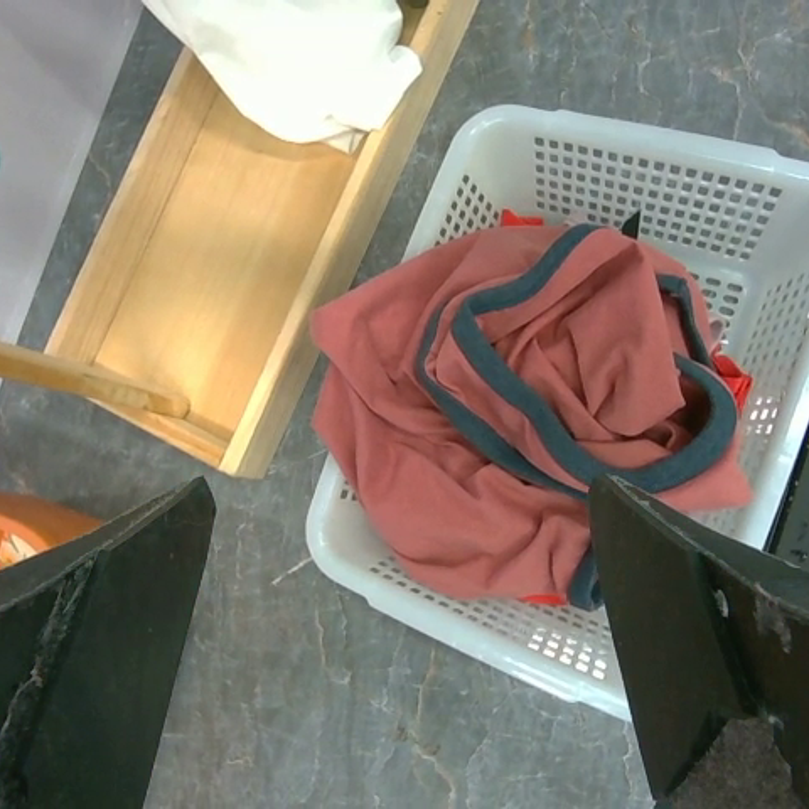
I need the distance between the fingertips and the basket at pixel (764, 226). -> 401 millimeters
Sideways distance, fingertips to the red garment at pixel (472, 531)? -> Right by 44 millimeters
Suppose you drive the end effector forward by 62 millimeters. Would you still come up short of the red garment at pixel (472, 531)? Return a boolean. -> True
